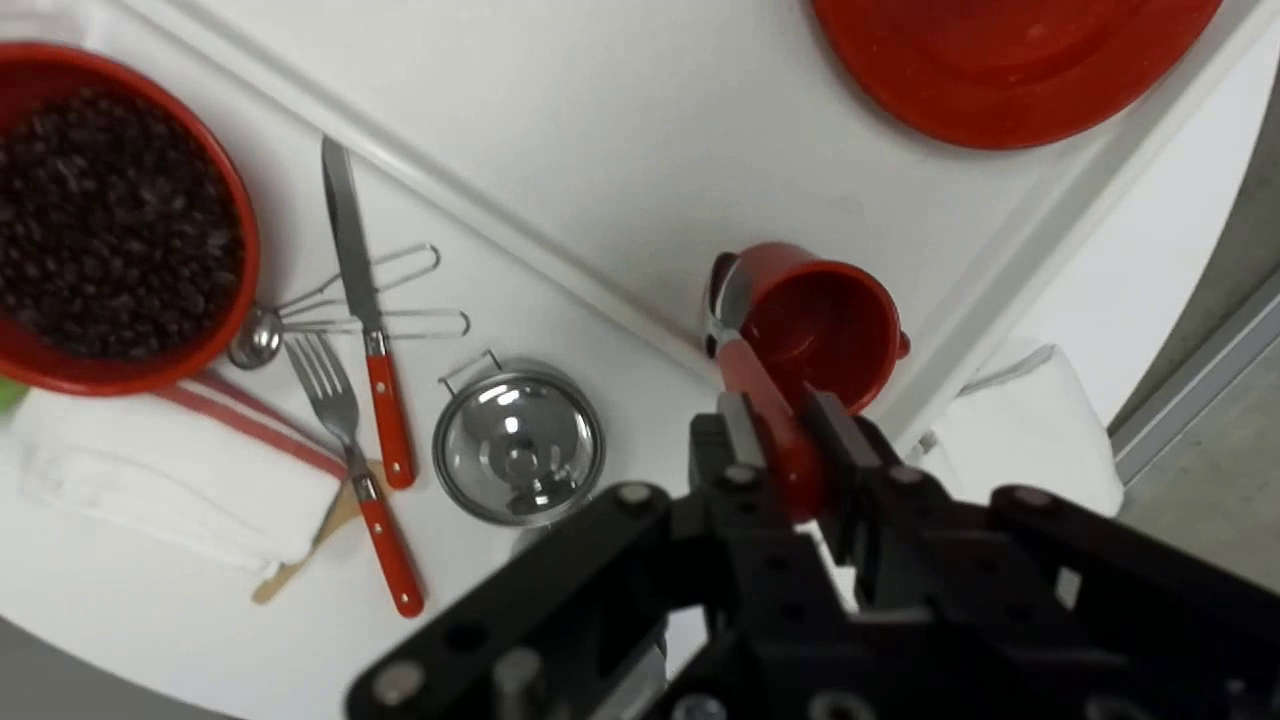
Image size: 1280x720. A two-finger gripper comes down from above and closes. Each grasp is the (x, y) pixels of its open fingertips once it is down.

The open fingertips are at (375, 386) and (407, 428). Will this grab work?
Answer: No

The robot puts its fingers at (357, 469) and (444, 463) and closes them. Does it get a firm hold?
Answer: No

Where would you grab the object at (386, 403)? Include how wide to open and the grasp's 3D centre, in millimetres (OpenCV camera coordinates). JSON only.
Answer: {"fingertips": [[363, 408], [418, 407]], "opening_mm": 31, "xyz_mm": [-146, 26, 430]}

